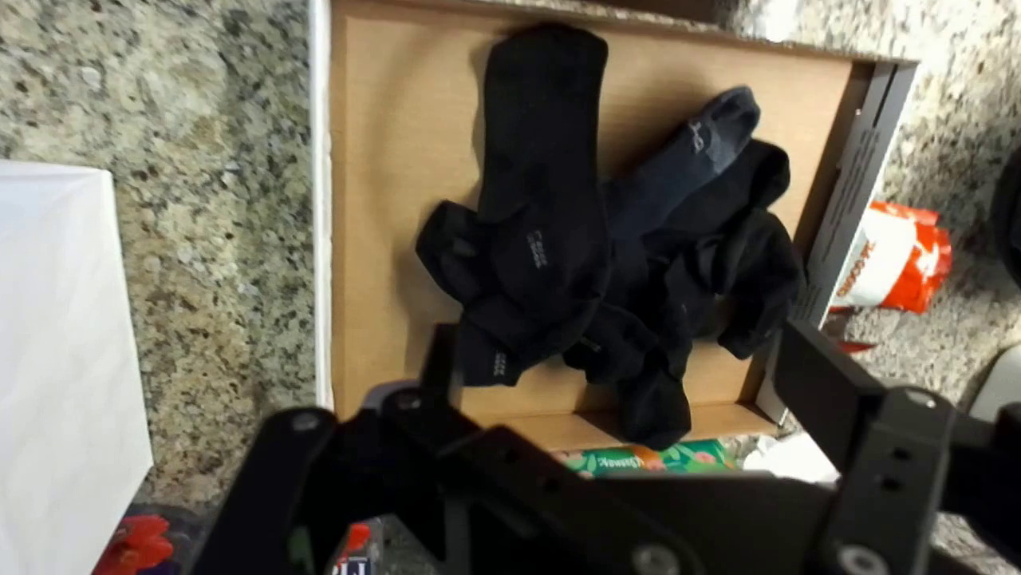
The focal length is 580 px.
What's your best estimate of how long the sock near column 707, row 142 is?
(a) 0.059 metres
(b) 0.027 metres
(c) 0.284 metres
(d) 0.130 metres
(d) 0.130 metres

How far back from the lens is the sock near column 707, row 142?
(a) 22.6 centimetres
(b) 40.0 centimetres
(b) 40.0 centimetres

